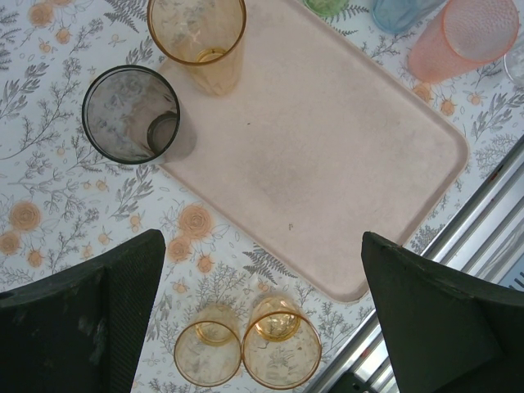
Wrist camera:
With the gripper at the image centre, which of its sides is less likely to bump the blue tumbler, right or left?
Left
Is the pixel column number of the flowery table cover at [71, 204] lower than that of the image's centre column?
Yes
